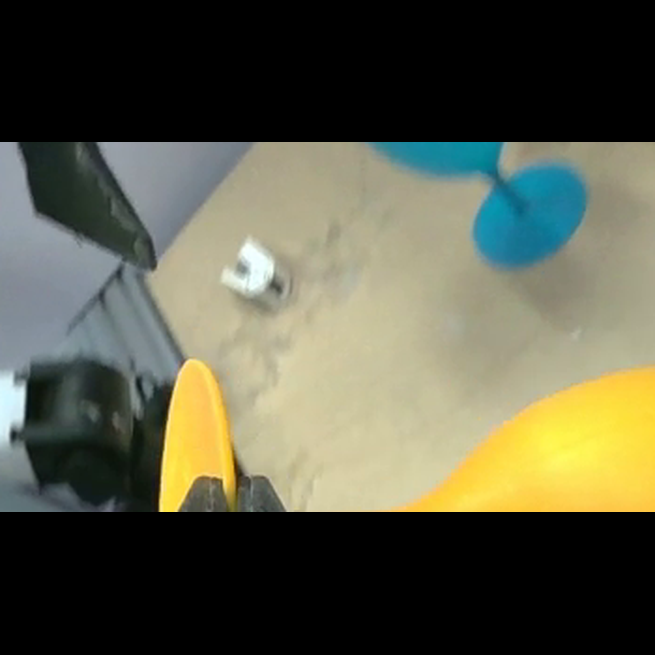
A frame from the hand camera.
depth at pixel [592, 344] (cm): 46.6
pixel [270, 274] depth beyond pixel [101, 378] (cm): 10.7
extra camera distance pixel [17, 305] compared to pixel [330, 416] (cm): 23.9
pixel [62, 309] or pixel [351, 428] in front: pixel [351, 428]
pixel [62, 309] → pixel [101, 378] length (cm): 32.5
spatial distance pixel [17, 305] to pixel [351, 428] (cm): 42.7
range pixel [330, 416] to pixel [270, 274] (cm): 13.6
